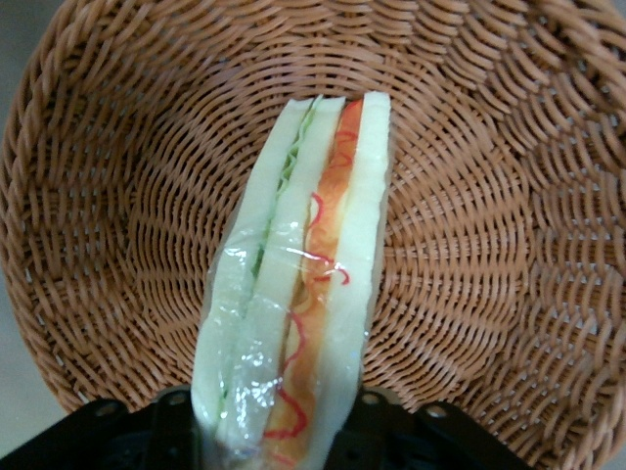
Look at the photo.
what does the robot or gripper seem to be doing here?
picking or placing a wrapped food item
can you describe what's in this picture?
a sandwich in clear plastic wrap is seen from above, with white bread and green and orange fillings. it's over a round brown wicker basket, and black gripper fingers show at the bottom edge.
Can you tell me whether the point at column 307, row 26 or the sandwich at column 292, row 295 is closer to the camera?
sandwich at column 292, row 295
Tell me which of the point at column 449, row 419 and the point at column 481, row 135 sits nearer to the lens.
point at column 449, row 419
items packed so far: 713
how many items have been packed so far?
713 items have been packed so far.
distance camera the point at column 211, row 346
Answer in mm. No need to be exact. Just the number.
114
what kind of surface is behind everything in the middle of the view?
a woven wicker surface
